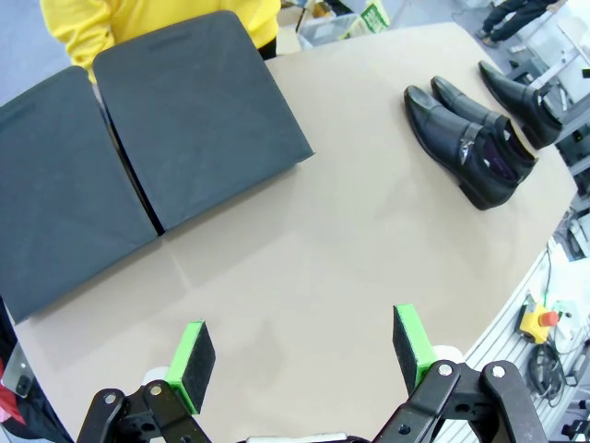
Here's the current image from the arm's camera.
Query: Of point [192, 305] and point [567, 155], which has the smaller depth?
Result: point [192, 305]
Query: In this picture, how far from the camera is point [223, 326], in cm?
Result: roughly 40.0 centimetres
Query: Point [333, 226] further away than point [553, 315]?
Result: no
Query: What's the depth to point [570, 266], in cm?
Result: roughly 67.0 centimetres
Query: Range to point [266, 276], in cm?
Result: roughly 43.2 centimetres
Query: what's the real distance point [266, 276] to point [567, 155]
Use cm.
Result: roughly 270.3 centimetres
